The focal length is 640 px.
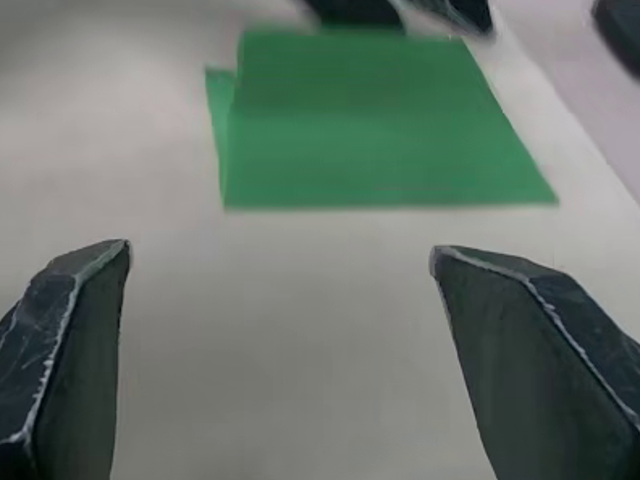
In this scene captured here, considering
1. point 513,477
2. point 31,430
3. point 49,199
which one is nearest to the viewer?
point 31,430

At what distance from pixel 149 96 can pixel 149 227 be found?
0.198ft

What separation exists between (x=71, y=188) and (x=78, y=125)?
0.029 metres

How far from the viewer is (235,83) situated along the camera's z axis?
0.822 ft

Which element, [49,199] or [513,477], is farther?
[49,199]

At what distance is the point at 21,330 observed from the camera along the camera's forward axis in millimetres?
67

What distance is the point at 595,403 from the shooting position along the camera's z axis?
0.223ft

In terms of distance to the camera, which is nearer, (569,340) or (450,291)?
(569,340)

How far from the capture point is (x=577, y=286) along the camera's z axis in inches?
3.14

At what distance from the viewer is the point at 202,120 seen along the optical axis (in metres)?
0.237

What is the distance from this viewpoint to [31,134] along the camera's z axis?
212 mm

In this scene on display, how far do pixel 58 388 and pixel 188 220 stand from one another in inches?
5.91

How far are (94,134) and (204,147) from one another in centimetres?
4.0

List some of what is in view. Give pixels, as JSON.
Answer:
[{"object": "paper", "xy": [374, 126]}]

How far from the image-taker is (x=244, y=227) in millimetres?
216

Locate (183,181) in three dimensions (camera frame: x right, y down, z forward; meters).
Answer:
(-0.048, -0.021, 0.220)

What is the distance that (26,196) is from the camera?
0.199 metres

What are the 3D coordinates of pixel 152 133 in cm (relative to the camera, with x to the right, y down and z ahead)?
(-6.2, -3.9, 22.8)
